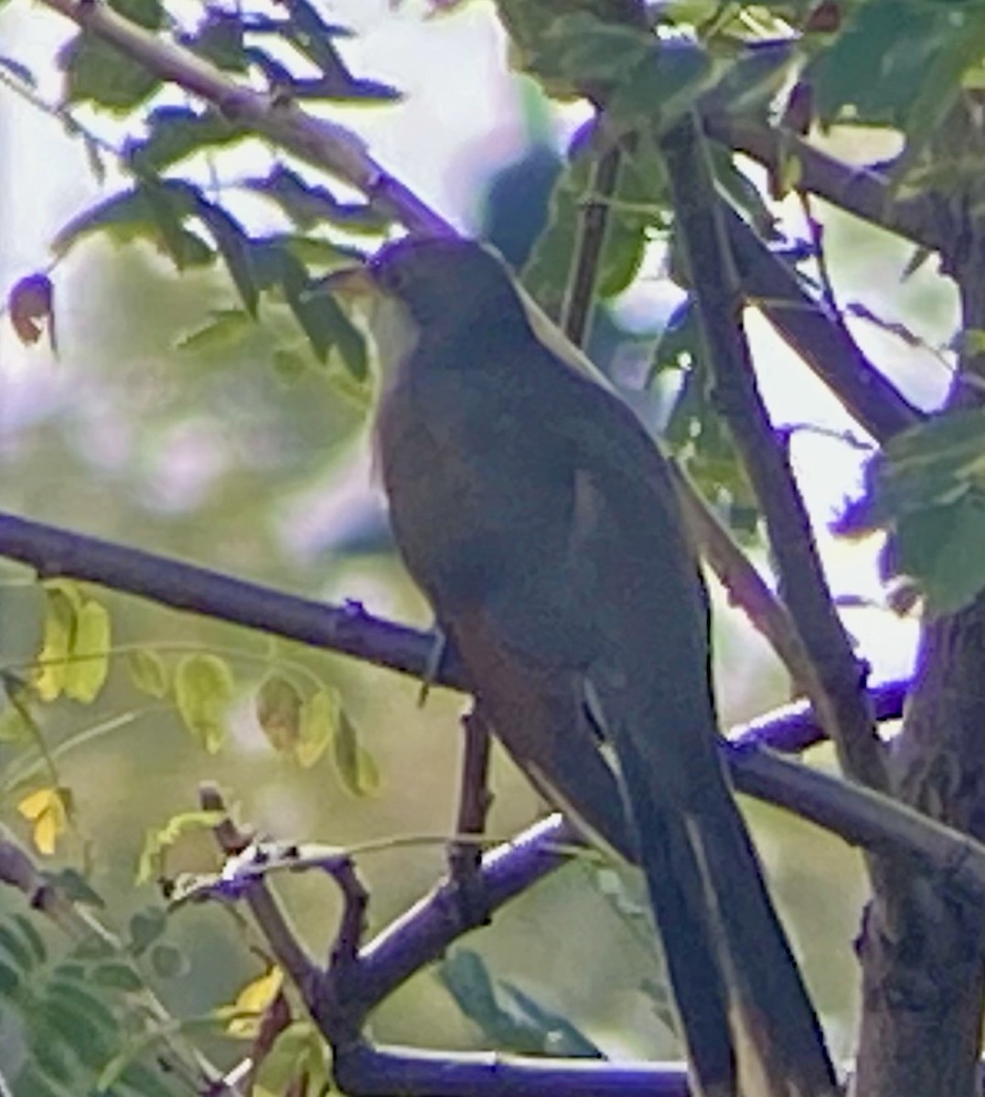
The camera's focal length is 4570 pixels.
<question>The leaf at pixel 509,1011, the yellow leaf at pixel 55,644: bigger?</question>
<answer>That's the leaf.</answer>
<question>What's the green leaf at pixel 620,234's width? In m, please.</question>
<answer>It measures about 0.03 m.</answer>
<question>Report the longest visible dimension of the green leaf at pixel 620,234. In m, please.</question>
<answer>around 0.05 m</answer>
